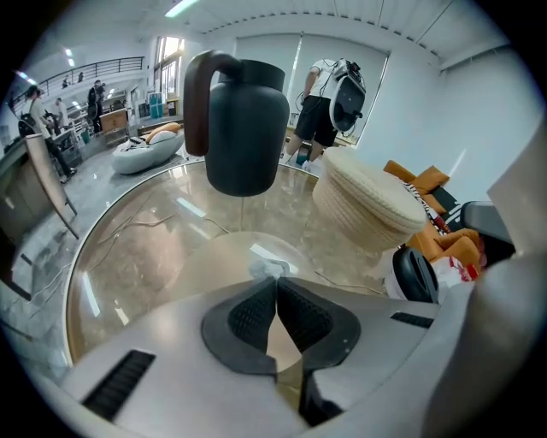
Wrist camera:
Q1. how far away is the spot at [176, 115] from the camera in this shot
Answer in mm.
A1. I'd estimate 3206 mm.

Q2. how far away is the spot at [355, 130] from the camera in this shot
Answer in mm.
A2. I'd estimate 2147 mm.

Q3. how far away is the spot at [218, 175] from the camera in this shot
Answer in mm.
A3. I'd estimate 206 mm.

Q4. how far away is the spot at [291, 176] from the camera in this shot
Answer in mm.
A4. I'd estimate 409 mm.

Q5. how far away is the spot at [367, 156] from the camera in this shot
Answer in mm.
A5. I'd estimate 2245 mm.

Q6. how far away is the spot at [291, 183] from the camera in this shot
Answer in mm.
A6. I'd estimate 427 mm.

